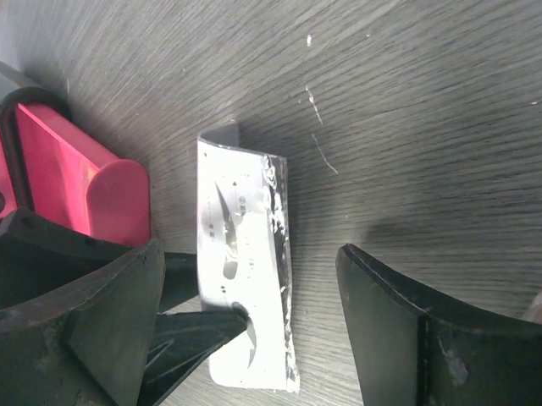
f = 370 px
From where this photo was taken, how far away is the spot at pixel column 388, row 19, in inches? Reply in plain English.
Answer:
4.8 inches from the camera.
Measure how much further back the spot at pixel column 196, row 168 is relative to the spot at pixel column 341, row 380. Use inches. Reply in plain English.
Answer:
It's 1.8 inches farther away.
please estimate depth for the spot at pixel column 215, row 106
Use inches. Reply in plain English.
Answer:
7.9 inches, roughly.
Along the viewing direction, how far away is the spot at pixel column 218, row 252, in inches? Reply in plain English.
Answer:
About 6.9 inches.
